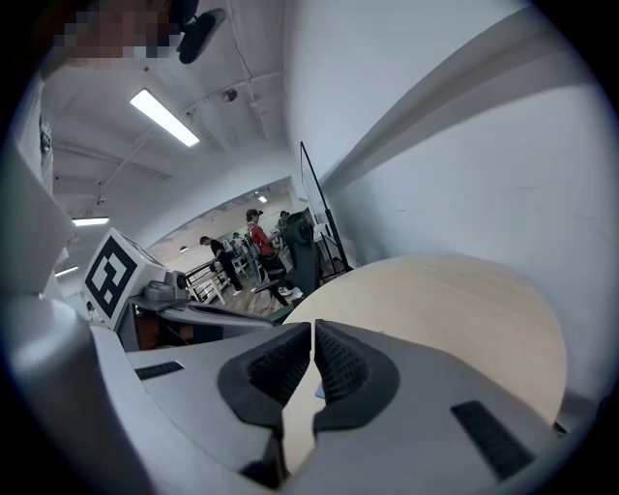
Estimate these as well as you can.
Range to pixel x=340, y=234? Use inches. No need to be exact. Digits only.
98
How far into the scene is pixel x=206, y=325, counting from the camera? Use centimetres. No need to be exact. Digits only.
11
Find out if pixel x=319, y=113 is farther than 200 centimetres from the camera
Nope
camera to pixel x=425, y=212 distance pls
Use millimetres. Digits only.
740
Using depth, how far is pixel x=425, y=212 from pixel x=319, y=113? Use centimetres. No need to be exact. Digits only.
127
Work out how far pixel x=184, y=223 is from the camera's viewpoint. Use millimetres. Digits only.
2651
